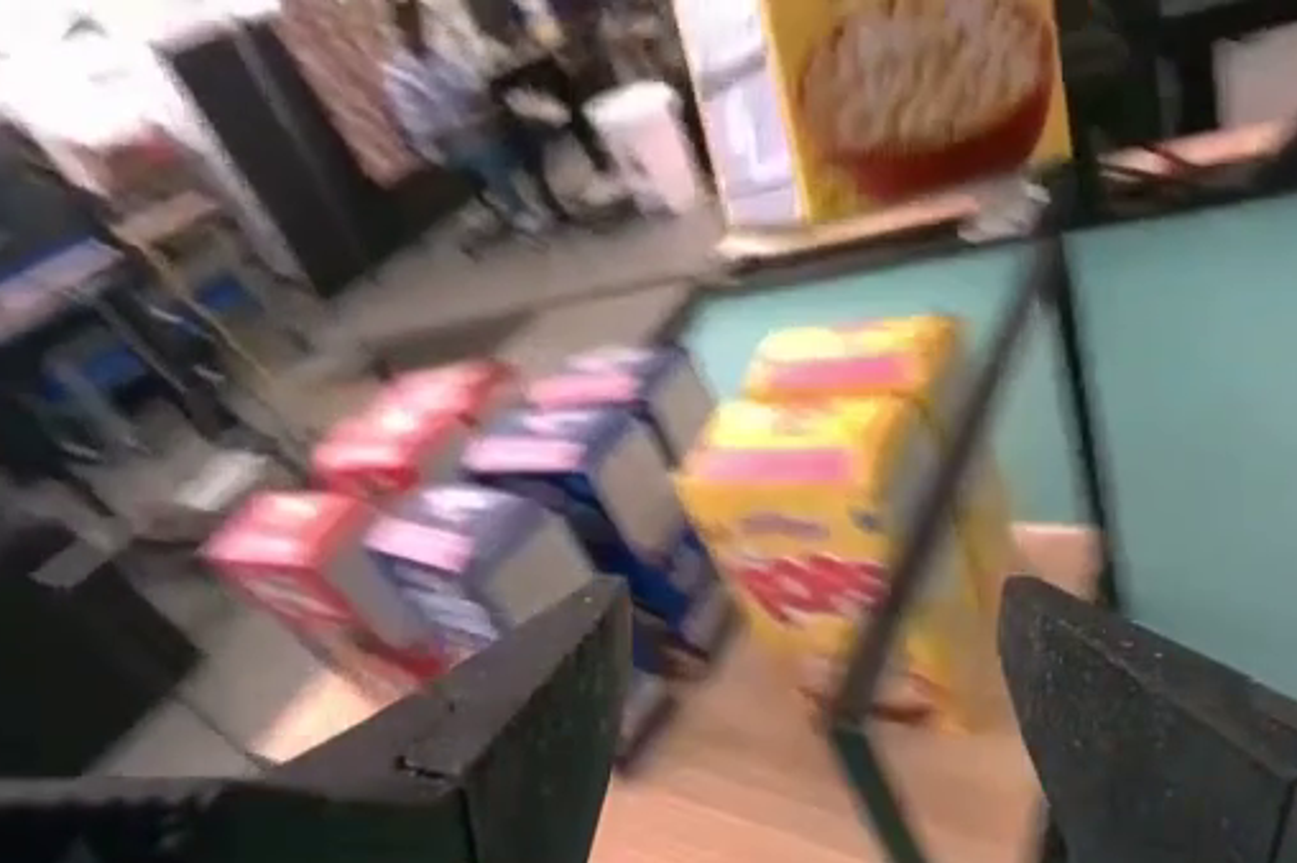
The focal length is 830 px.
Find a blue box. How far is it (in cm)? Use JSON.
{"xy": [573, 458], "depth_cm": 31.1}
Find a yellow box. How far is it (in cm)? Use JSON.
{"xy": [920, 80], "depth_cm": 16.6}
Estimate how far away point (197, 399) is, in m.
3.08
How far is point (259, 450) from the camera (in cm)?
328.6
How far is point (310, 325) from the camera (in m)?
4.79
